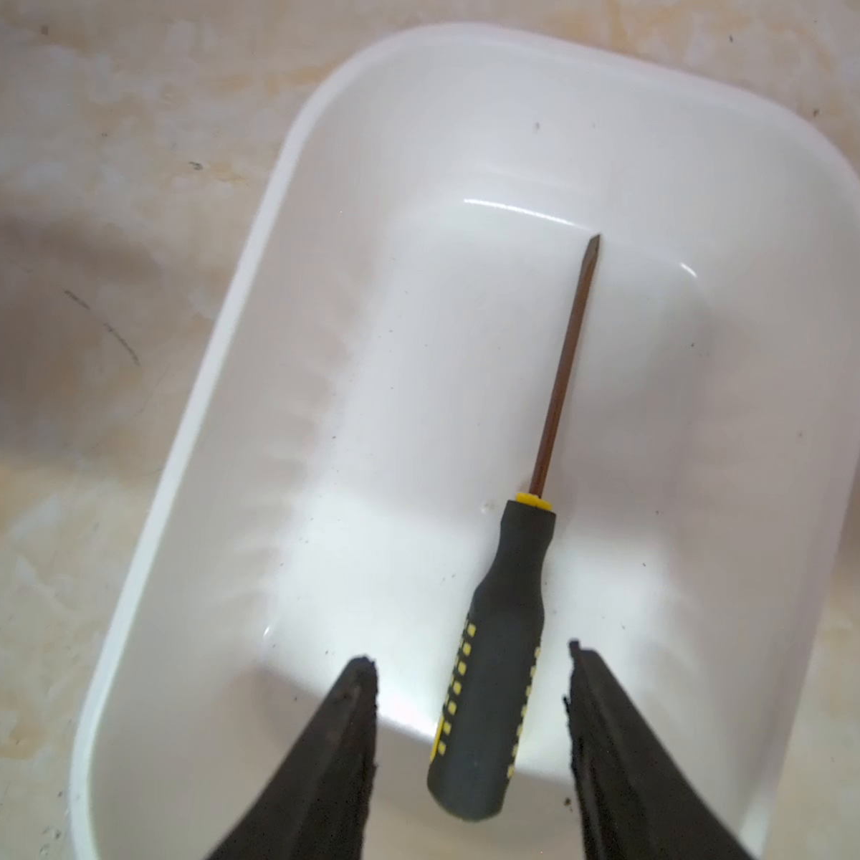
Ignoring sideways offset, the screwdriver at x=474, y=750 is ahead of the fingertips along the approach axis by 0.03 meters.
